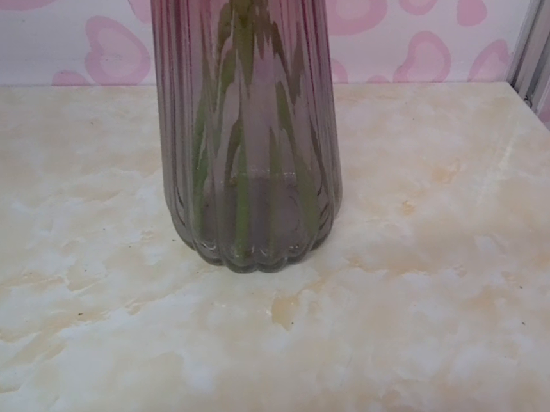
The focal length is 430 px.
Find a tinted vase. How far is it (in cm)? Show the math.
Location: (249, 125)
Opposite edges: (156, 69), (329, 56)
Apparent size = sqrt((329 - 156)^2 + (69 - 56)^2) = 173 px
Physical size: about 8.0 cm
Distance = focal length * physical size / apparent size = 430 * 8.0 / 173 = 19.9 cm
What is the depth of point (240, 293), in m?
0.23
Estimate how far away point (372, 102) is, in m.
0.39
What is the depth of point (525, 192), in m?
0.31
